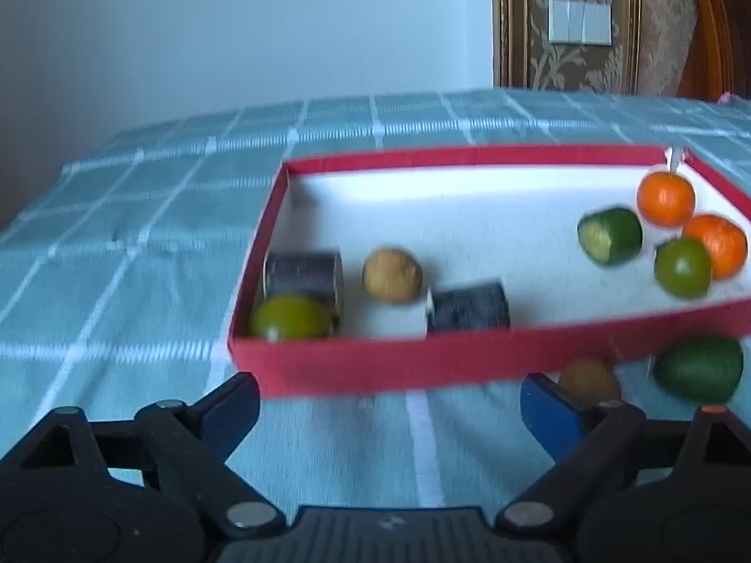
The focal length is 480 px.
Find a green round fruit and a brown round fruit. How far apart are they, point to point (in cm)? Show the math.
Green round fruit: pixel (681, 261), depth ≈ 21.6 cm
Brown round fruit: pixel (392, 276), depth ≈ 21.9 cm
Gap in the image plane ≈ 15.2 cm
Depth gap = 21.9 − 21.6 = 0.3 cm
Straight-line distance = √(gap in the image plane² + depth gap²) = √(15.2² + 0.3²) = 15.2 cm
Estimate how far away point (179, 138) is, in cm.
52.3
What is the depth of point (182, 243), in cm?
30.2
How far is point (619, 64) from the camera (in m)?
0.911
